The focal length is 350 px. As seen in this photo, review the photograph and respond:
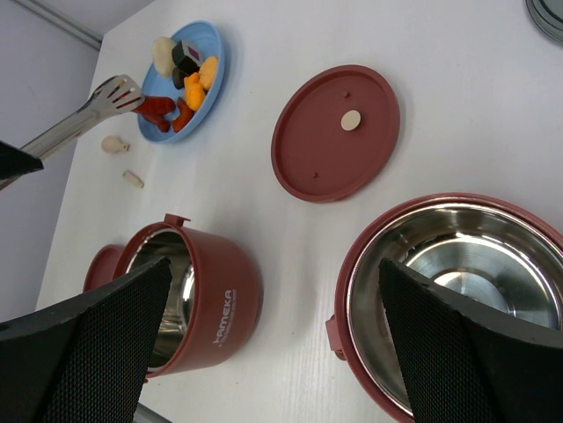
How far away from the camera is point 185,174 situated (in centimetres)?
49.9

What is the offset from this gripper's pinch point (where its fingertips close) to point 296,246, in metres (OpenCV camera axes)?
(0.020, 0.012, 0.206)

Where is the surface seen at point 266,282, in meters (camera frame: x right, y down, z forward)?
(-0.016, 0.072, 0.368)

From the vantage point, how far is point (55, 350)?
0.072 metres

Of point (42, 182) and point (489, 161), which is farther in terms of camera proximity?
point (42, 182)

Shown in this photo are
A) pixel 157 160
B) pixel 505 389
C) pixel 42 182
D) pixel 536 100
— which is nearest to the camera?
pixel 505 389

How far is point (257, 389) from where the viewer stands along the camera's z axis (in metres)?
0.345

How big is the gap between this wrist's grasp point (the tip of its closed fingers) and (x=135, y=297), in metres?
0.058

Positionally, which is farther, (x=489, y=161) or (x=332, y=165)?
(x=332, y=165)

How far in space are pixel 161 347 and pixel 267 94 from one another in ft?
1.046

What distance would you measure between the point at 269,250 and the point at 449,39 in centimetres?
26.5

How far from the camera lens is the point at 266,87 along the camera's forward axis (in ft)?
1.436

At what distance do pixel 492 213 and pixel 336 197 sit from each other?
0.144 m

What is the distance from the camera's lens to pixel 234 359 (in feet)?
1.215

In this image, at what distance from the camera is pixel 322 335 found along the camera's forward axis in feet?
1.038

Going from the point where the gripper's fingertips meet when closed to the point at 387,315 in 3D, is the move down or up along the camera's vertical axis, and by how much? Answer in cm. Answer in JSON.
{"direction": "down", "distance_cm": 2.1}

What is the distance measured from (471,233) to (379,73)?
0.621 feet

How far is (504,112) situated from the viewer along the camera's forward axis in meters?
0.266

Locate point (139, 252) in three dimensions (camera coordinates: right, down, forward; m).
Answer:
(-0.154, 0.041, 0.372)

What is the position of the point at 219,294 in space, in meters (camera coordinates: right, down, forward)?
(-0.055, 0.071, 0.308)

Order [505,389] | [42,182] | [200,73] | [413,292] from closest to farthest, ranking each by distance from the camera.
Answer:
[505,389], [413,292], [200,73], [42,182]

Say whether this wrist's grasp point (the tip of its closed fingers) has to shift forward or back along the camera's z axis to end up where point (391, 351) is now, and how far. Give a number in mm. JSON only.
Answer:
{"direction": "forward", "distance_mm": 99}

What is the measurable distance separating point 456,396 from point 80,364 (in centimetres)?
9.3

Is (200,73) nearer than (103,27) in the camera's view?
Yes

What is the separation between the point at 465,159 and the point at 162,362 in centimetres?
32.6

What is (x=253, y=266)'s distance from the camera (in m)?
0.381

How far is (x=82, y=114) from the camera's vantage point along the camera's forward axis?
431 mm
